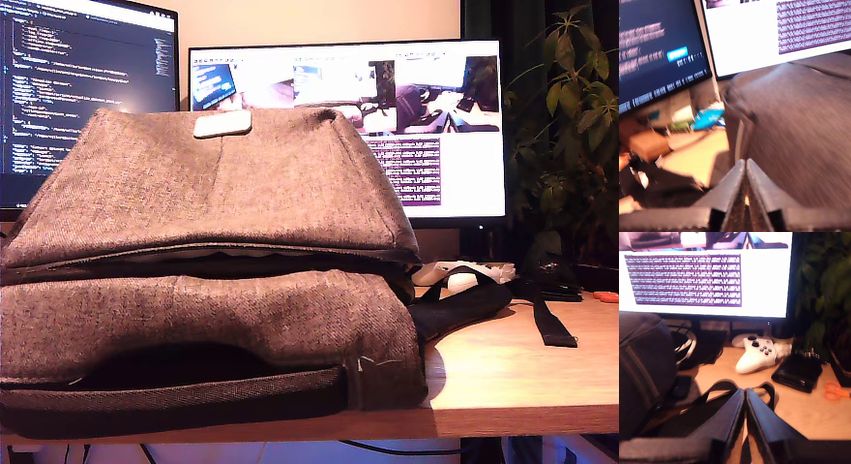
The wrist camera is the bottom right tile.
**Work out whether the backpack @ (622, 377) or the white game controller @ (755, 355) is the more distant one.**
white game controller

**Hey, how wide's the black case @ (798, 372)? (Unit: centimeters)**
9.5

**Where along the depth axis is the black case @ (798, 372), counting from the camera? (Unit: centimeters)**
51.5

